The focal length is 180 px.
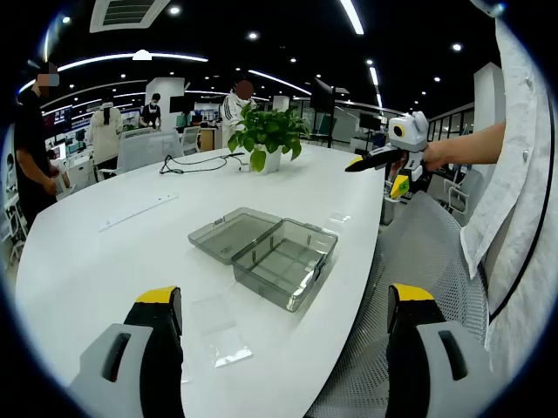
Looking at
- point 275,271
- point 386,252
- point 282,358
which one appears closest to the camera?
point 282,358

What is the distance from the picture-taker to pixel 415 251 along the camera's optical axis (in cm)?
24.9

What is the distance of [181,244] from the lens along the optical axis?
32.8 cm

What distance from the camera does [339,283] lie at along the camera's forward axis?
0.914 ft

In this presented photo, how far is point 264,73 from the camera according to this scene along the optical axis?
428.8 centimetres

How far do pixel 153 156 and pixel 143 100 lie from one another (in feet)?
17.46

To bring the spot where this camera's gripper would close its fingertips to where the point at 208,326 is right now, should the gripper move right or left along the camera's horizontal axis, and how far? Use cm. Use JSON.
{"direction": "left", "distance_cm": 10.1}

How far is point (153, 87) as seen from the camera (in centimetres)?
339.7

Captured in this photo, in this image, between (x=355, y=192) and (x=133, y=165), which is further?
(x=133, y=165)

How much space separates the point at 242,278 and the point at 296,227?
152 millimetres

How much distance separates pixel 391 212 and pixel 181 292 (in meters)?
1.36

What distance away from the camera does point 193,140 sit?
2654mm

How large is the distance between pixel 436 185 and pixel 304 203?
287.0 cm

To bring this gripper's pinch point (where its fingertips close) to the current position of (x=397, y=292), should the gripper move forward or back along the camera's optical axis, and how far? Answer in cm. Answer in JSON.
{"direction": "back", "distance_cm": 3.2}

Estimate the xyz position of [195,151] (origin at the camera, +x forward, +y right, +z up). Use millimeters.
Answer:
(2777, -1494, 958)

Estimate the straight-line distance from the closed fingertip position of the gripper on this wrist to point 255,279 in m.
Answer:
0.12

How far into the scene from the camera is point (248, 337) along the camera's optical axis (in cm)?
18.5

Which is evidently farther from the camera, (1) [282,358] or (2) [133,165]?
(2) [133,165]

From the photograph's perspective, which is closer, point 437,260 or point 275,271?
point 437,260

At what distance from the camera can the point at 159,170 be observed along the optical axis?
0.77m

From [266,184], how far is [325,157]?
0.82 metres

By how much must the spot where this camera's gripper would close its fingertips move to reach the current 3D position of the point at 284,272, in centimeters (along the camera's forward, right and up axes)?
(18.0, -0.1, -4.9)

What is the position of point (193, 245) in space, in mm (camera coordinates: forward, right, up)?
(331, -180, -74)

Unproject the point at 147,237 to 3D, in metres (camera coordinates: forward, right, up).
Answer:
(0.325, -0.303, -0.065)

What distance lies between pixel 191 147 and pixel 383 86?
5181 millimetres

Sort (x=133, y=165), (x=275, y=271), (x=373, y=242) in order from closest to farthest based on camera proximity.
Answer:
(x=275, y=271) < (x=373, y=242) < (x=133, y=165)

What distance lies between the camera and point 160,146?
3.105 feet
